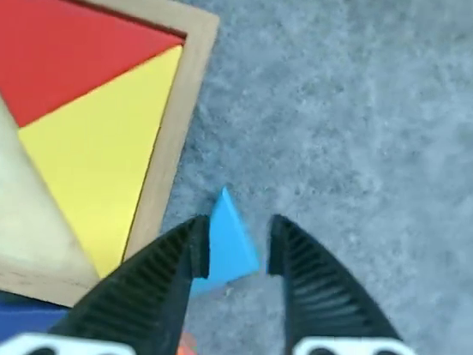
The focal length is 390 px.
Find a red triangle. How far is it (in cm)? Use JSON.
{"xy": [48, 47], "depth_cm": 14.4}
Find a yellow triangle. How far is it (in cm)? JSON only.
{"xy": [90, 149], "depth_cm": 14.5}
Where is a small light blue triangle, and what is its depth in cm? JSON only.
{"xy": [233, 253], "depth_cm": 14.9}
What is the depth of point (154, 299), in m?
0.088
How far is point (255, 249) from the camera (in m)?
0.156
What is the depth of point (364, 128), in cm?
15.5
